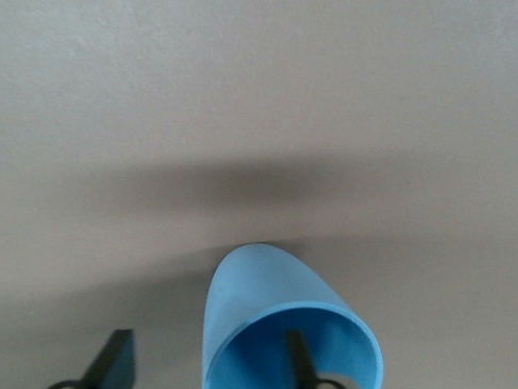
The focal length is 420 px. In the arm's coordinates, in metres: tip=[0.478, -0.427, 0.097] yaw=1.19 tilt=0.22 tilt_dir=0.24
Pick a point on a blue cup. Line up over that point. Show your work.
Blue cup: at (264, 295)
Going straight down, the gripper lands at: (206, 343)
Gap right in the image ≈ 0.027 m
Gap up in the image ≈ 0.012 m
Image right, in the arm's axes = (cos(yaw), sin(yaw)) = (cos(1.19), sin(1.19)) = (0.372, 0.928)
Image up, in the arm's axes = (-sin(yaw), cos(yaw)) = (-0.928, 0.372)
Move = gap right · image right + gap up · image up = 0.027 · (0.372, 0.928) + 0.012 · (-0.928, 0.372) = (-0.001, 0.030) m
Target = tip + move = (0.478, -0.427) + (-0.001, 0.030) = (0.477, -0.397) m
Distance to move = √((-0.001)² + 0.030²) = 0.030 m
Lined up to begin with (within 0.02 m)? 0.030 ≥ 0.02, so no
